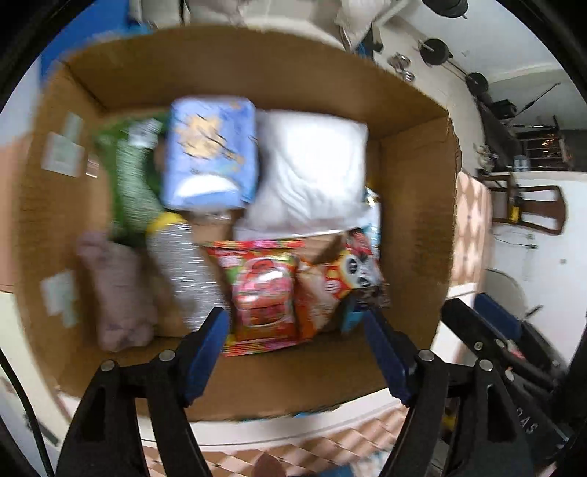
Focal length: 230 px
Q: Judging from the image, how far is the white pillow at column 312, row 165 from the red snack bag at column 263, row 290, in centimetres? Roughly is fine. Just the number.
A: 11
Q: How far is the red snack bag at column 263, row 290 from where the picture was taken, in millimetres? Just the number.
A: 189
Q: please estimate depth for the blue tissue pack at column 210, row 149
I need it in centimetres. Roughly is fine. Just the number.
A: 16
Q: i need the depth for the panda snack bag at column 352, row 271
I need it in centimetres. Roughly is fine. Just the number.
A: 19
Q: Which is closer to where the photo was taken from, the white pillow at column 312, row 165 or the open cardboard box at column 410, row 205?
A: white pillow
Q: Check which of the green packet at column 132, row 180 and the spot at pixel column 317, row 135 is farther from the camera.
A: spot at pixel column 317, row 135
